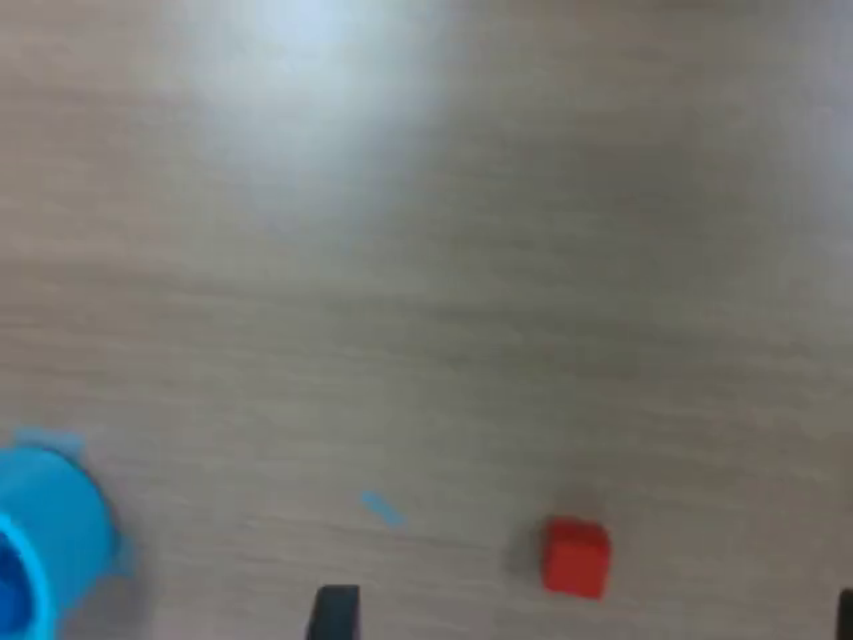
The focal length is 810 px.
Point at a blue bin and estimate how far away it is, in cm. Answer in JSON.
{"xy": [57, 527], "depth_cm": 34.2}
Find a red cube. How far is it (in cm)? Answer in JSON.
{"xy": [576, 563], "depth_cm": 35.2}
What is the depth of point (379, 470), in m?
0.378
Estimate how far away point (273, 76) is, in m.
0.353
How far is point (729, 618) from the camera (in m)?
0.380
